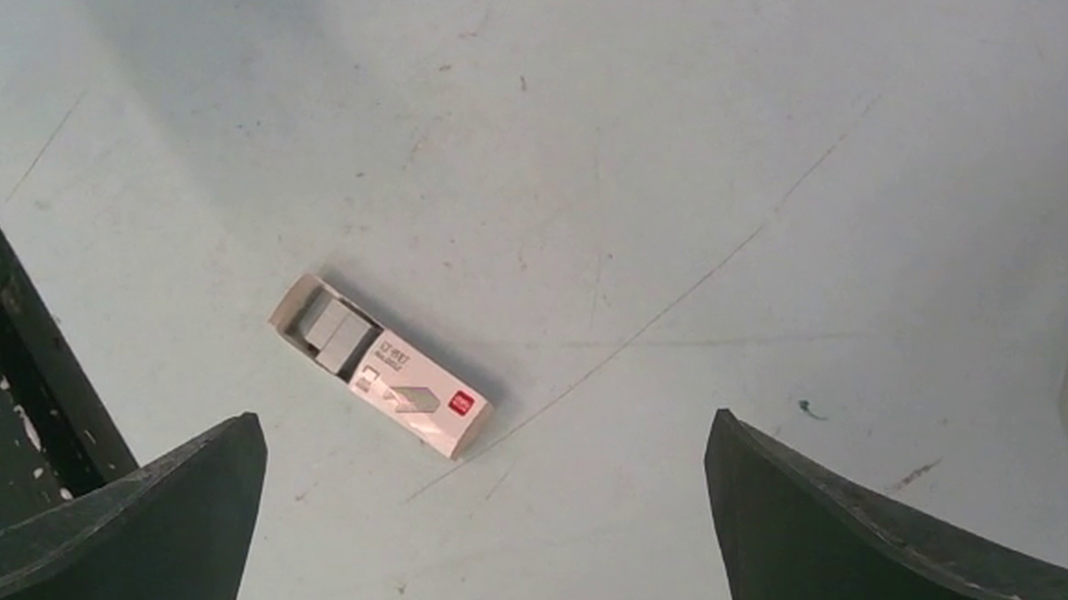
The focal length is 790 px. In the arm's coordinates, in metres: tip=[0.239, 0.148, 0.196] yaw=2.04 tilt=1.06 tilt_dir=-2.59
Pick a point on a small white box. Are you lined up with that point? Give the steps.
Small white box: at (340, 338)
Spot straight below the gripper: (550, 456)
Gap right in the picture ~ -0.088 m
Gap up in the picture ~ 0.049 m
Picture right, in the arm's axes = (cos(yaw), sin(yaw)) = (cos(2.04), sin(2.04)) = (-0.452, 0.892)
Picture up, in the arm's axes = (-sin(yaw), cos(yaw)) = (-0.892, -0.452)
Move = gap right * picture right + gap up * picture up = -0.088 * (-0.452, 0.892) + 0.049 * (-0.892, -0.452) = (-0.004, -0.101) m
Goal = tip + move = (0.239, 0.148) + (-0.004, -0.101) = (0.235, 0.047) m
Distance to move = sqrt((-0.004)**2 + (-0.101)**2) = 0.101 m
Lined up (within 0.02 m)? 0.101 >= 0.02, so no
